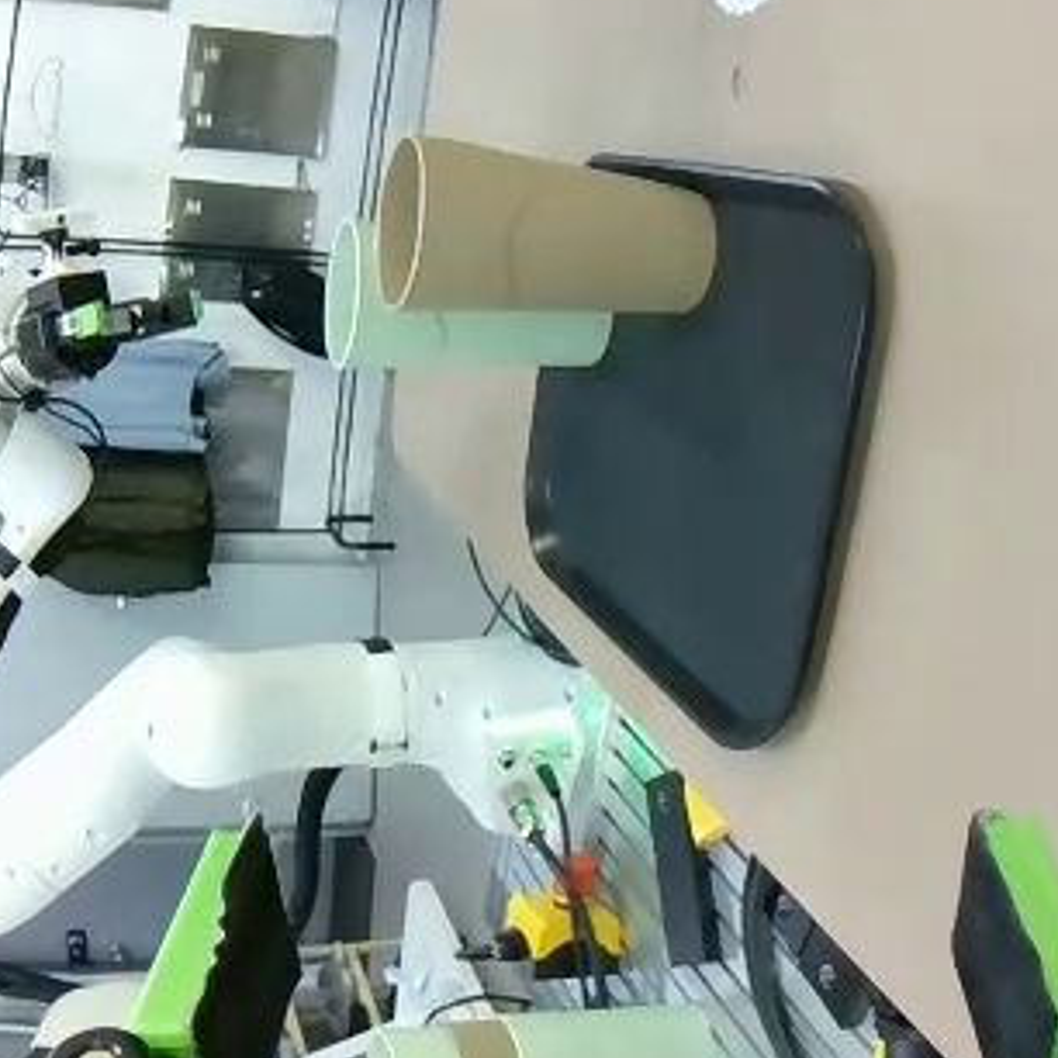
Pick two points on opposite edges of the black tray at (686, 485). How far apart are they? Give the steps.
True size ≈ 26.3 cm
Opposite edges: (648, 673), (747, 175)
Size in the image = √((747 - 648)² + (673 - 175)²) = 508 px
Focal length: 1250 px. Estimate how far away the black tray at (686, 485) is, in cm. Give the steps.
Distance = focal length · true size / size in the image = 1250 · 26.3 / 508 = 64.7 cm
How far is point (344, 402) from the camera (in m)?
4.503
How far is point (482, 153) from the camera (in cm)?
56.7
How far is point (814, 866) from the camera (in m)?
0.533
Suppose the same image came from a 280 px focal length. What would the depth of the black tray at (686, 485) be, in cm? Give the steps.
Distance = focal length · true size / size in the image = 280 · 26.3 / 508 = 14.5 cm
